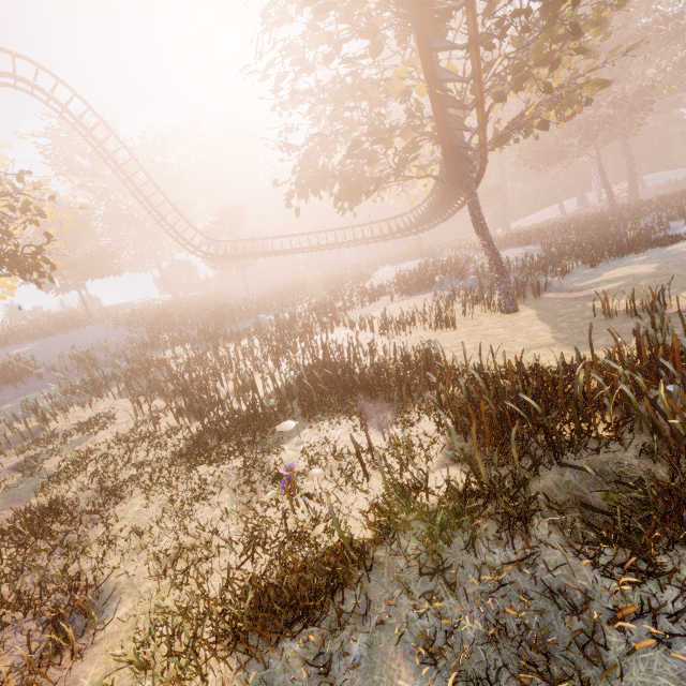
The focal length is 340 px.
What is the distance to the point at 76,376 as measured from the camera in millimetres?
19906

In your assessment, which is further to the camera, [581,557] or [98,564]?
[98,564]

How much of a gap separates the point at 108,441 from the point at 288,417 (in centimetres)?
671

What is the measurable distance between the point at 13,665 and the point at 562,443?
955 centimetres

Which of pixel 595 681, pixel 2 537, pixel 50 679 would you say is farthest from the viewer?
pixel 2 537

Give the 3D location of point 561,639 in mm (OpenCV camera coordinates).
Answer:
(2297, 3120, 3611)

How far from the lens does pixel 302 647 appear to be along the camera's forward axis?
4.14 meters

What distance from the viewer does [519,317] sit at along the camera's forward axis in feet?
49.6

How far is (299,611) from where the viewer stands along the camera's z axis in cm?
459

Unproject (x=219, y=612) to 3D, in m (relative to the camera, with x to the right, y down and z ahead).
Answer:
(-1.78, 3.87, 4.93)

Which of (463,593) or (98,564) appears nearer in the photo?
(463,593)

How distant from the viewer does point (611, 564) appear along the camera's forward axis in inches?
149

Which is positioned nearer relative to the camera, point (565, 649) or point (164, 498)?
point (565, 649)

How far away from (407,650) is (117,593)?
5.30m

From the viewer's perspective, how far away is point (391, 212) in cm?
7375

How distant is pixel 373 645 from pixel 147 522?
591 cm

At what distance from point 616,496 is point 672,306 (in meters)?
10.1

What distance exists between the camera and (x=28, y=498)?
934 centimetres

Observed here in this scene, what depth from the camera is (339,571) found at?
4543 millimetres

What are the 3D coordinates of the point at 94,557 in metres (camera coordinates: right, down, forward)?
(-4.91, 4.25, 6.79)

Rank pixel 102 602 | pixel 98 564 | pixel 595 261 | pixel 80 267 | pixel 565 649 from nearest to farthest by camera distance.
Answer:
pixel 565 649 < pixel 102 602 < pixel 98 564 < pixel 595 261 < pixel 80 267

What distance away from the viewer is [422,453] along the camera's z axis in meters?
7.81

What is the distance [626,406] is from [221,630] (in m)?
7.75
